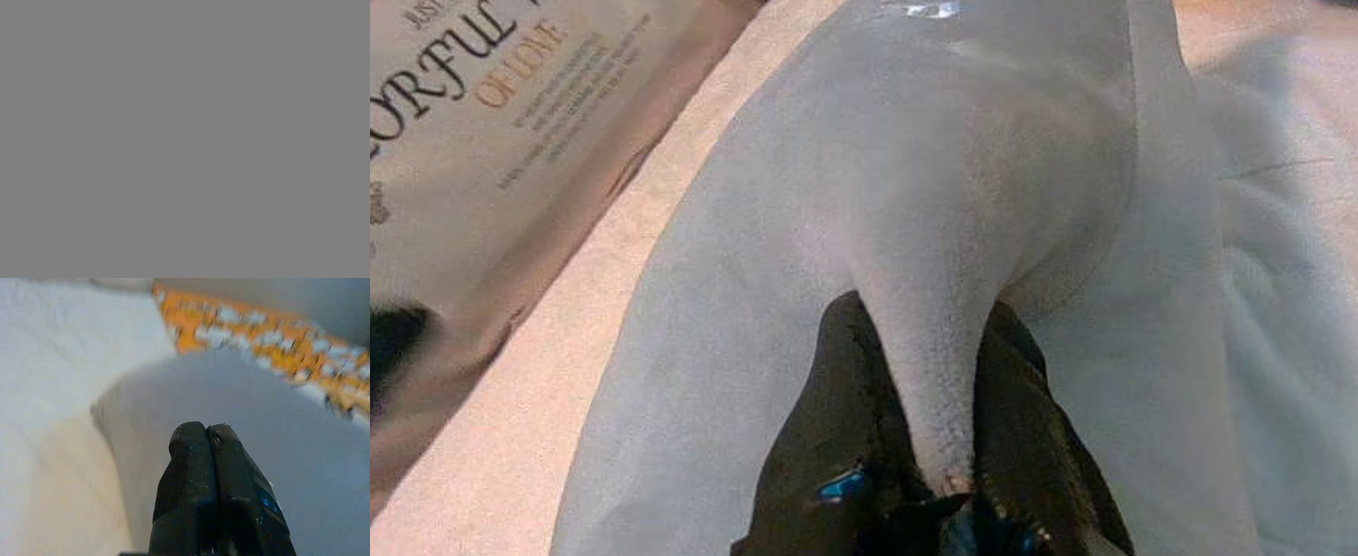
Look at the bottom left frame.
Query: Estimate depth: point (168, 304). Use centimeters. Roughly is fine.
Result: 90 centimeters.
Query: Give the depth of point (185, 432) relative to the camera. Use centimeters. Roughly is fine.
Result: 8 centimeters.
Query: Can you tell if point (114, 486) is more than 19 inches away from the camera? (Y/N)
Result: N.
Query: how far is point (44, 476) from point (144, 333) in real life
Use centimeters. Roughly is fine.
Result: 50 centimeters.
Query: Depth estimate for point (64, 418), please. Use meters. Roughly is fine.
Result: 0.37 meters.
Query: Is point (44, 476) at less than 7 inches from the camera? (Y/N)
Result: N.
